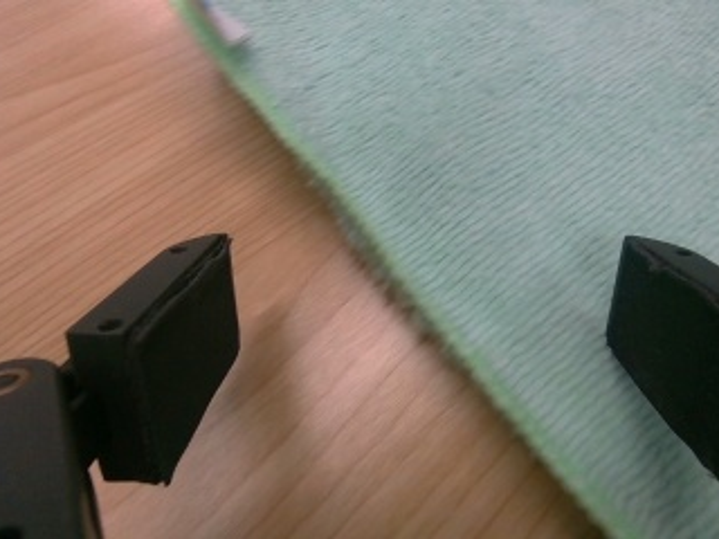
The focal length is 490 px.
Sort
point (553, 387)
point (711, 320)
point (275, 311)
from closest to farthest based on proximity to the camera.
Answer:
point (711, 320) < point (553, 387) < point (275, 311)

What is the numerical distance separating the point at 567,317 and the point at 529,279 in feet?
0.035

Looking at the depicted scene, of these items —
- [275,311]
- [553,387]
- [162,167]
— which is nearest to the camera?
[553,387]

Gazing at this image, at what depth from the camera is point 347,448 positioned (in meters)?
0.102

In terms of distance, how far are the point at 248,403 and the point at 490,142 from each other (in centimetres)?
8.2

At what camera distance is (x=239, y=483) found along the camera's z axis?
10.2 cm

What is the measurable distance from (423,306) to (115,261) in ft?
0.260

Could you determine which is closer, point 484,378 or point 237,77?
point 484,378

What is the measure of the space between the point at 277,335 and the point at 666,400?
3.09 inches

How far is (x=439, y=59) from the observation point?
13.2 centimetres

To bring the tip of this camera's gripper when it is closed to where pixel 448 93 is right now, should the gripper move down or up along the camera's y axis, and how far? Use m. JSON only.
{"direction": "up", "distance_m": 0.048}

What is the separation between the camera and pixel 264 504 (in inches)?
3.91

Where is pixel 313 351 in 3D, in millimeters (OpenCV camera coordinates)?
(-10, 18, 111)

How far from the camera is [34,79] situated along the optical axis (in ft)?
0.512

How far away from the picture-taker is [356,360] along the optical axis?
0.109 m

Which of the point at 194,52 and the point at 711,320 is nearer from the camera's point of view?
the point at 711,320

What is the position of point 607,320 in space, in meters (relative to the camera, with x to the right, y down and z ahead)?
(0.050, 0.010, 0.094)

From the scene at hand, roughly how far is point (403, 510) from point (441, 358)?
31 mm

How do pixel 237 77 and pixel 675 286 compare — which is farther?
pixel 237 77

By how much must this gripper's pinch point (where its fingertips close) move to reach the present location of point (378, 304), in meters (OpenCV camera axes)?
(-0.013, 0.006, 0.003)

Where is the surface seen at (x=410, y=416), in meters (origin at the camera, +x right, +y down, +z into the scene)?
(0.011, 0.031, 0.103)

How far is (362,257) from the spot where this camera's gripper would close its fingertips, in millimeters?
18

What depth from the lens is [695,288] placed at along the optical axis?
0.070 meters

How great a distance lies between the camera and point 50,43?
162 mm

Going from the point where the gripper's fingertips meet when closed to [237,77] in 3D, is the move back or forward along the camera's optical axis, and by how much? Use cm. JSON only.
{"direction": "forward", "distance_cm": 2.1}

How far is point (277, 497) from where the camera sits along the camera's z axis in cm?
10.0

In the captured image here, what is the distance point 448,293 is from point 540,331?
0.064ft
